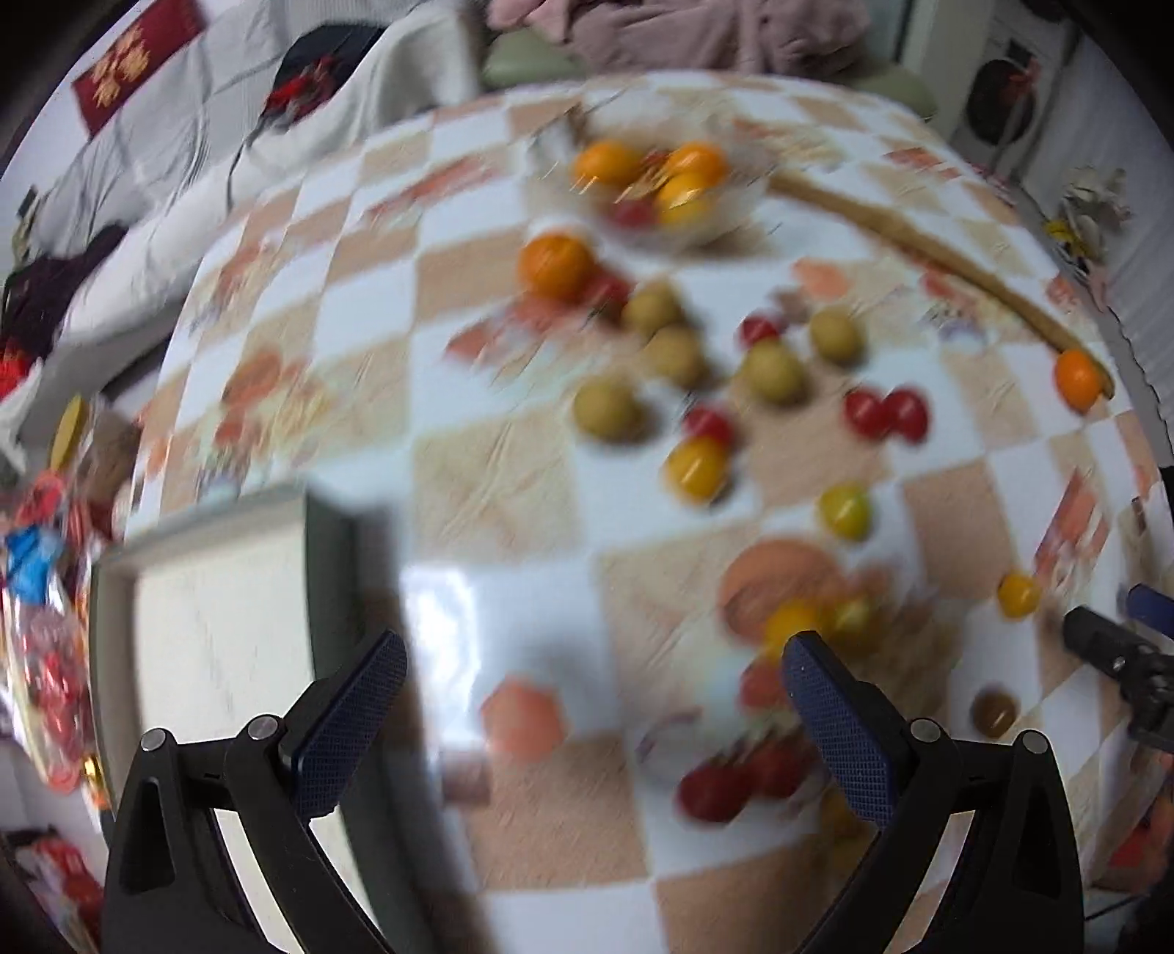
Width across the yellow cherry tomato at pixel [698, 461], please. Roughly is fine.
23 mm.
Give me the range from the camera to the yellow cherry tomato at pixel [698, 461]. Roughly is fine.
148 mm.
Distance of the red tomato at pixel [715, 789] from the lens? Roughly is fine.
114 mm.
